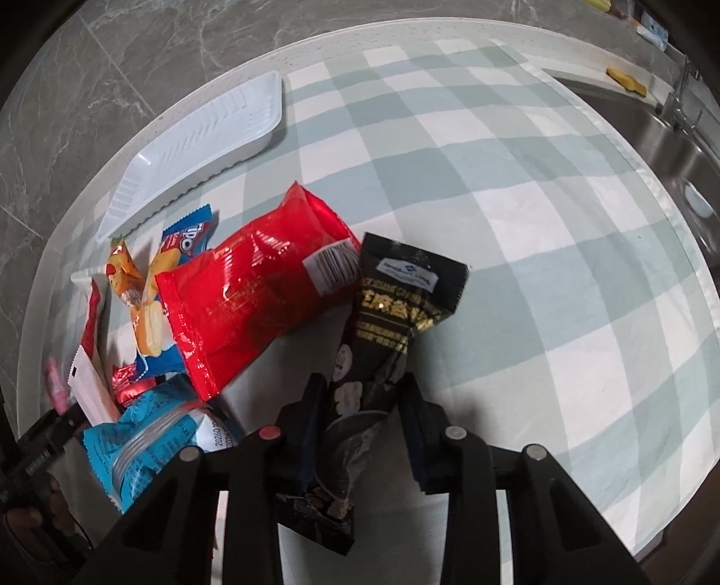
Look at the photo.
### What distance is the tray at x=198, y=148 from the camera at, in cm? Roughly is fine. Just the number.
26

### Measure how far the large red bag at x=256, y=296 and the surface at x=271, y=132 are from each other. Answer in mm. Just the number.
161

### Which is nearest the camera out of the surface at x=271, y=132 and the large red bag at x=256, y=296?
large red bag at x=256, y=296

